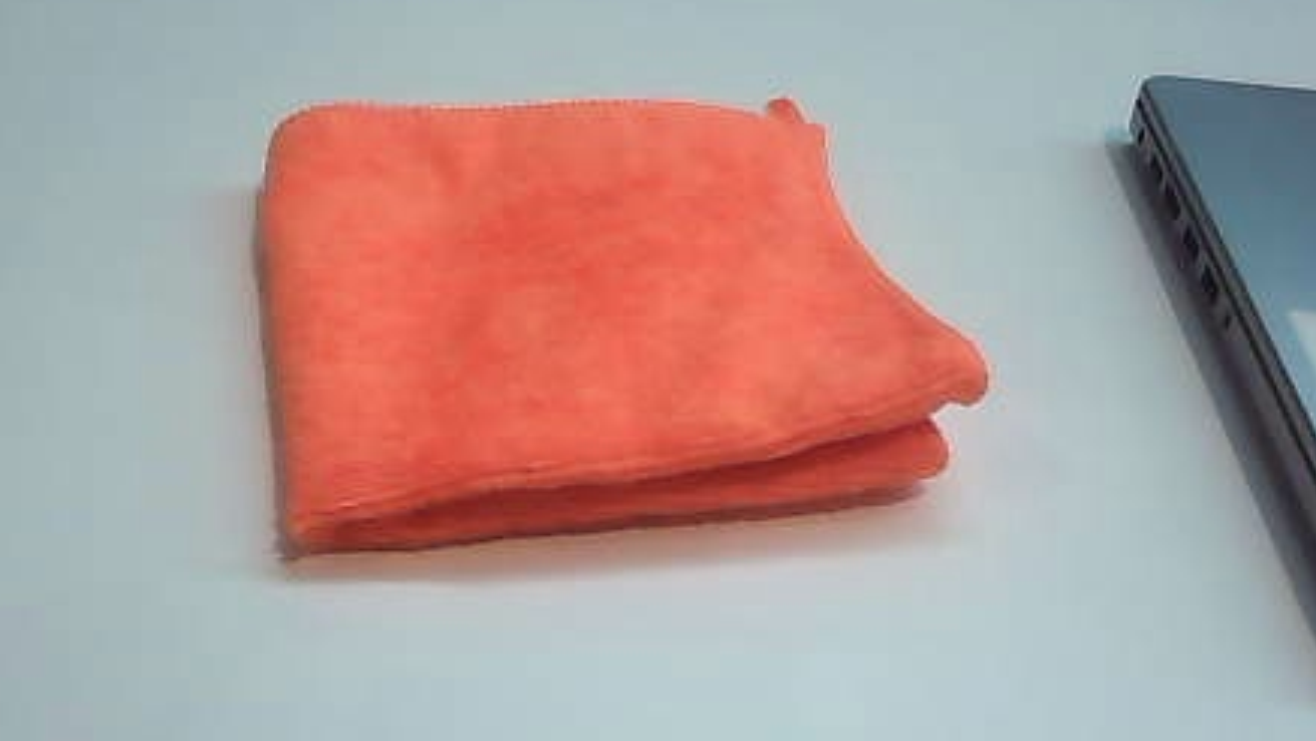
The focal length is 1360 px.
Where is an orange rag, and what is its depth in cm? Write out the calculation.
Location: (558, 314)
Opposite edges: (269, 335), (893, 281)
Span in the image = √((893 - 269)² + (335 - 281)²) = 626 px
Actual span ≈ 14.9 cm
Distance from the camera = focal length · actual span / span in the image = 1360 · 14.9 / 626 = 32.4 cm
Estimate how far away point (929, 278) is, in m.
0.38
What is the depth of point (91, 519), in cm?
28.3
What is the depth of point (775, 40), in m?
0.49
